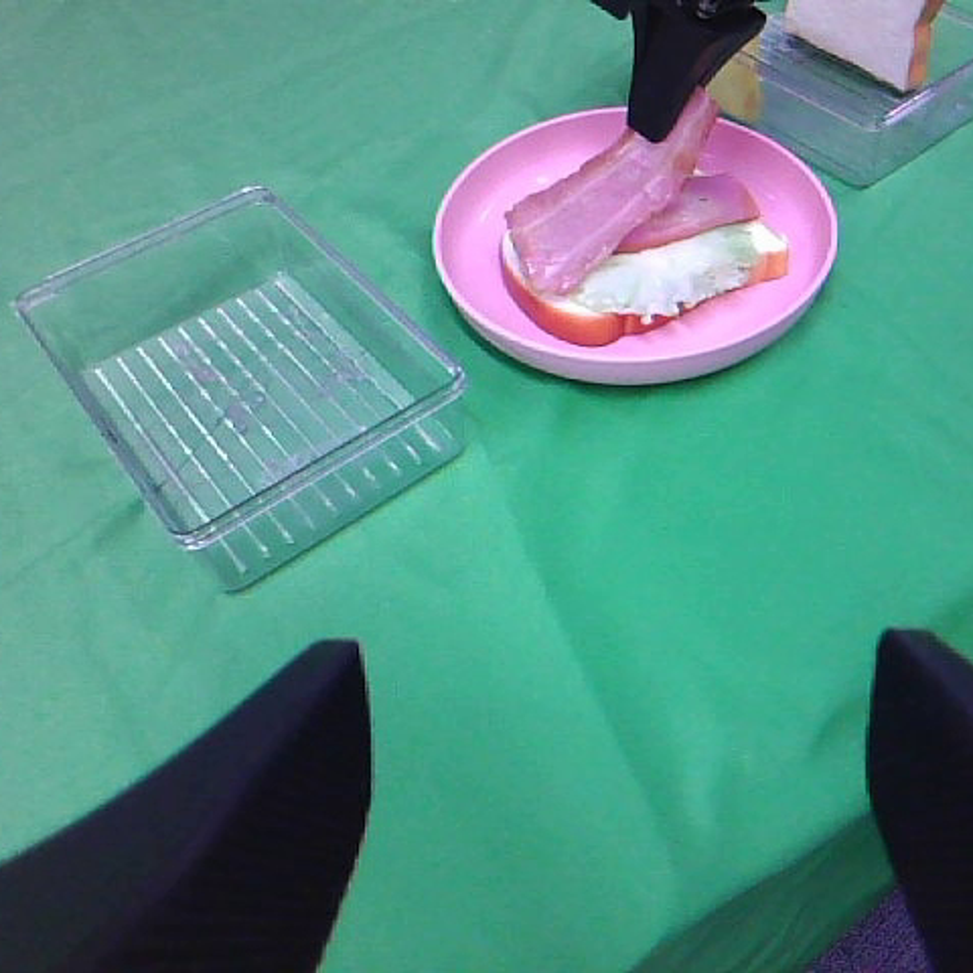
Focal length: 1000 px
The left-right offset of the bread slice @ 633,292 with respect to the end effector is 0.015 m to the right.
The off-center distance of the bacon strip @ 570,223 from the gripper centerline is 0.017 m to the left.
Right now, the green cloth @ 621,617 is 0.288 m from the gripper tips.
